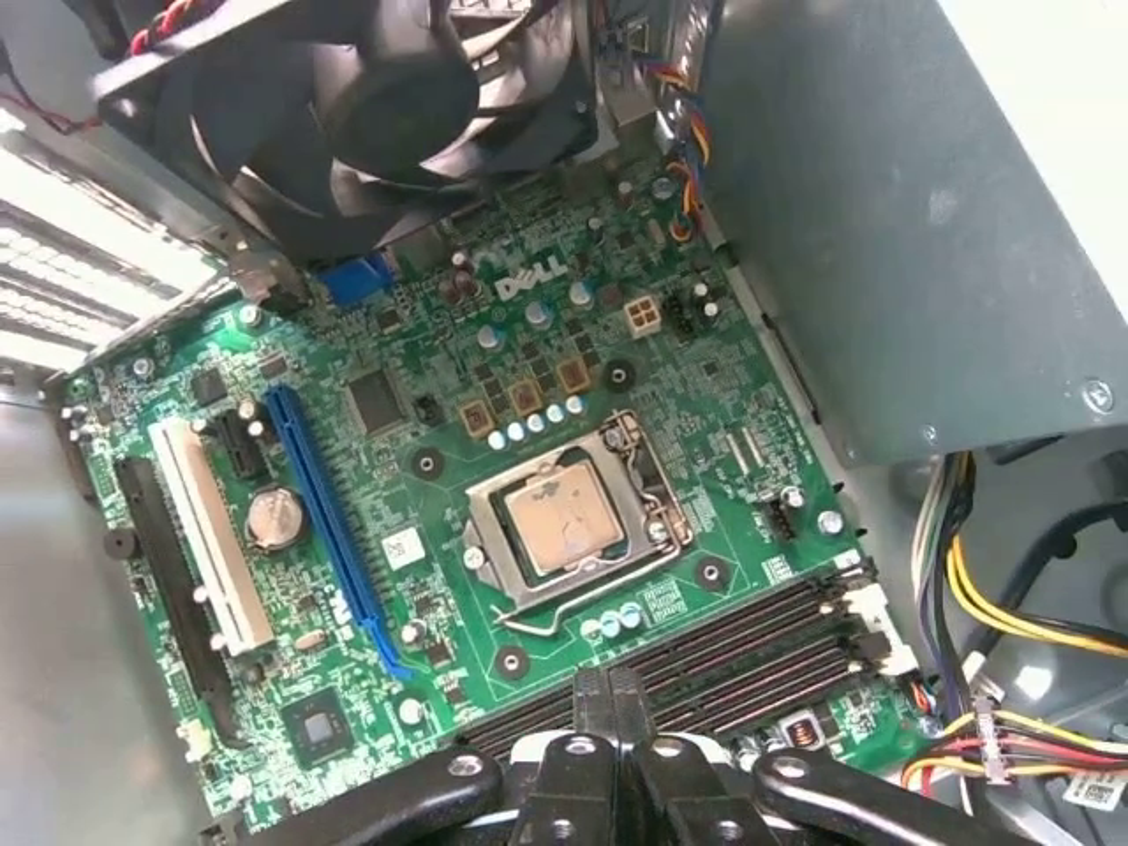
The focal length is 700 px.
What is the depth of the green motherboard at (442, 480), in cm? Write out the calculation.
True size ≈ 24.5 cm
Opposite edges: (139, 608), (760, 347)
Apparent size = sqrt((760 - 139)^2 + (608 - 347)^2) = 674 px
Distance = focal length * true size / apparent size = 700 * 24.5 / 674 = 25.4 cm
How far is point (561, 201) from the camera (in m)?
0.26
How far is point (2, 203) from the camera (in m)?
0.17
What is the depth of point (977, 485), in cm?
24.5
